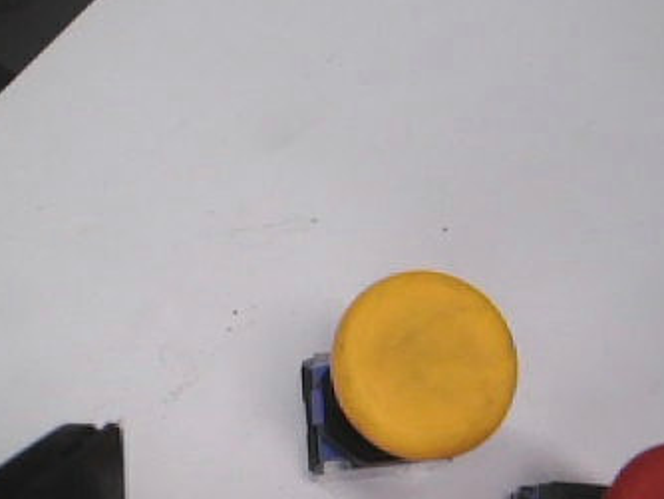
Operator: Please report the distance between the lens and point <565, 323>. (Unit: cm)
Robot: 28.3
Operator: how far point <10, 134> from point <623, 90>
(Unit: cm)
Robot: 18.8
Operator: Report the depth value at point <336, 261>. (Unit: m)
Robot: 0.280
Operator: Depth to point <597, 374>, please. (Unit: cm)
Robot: 27.9
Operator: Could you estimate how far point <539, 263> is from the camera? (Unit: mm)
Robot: 289
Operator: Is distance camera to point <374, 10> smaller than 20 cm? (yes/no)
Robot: no
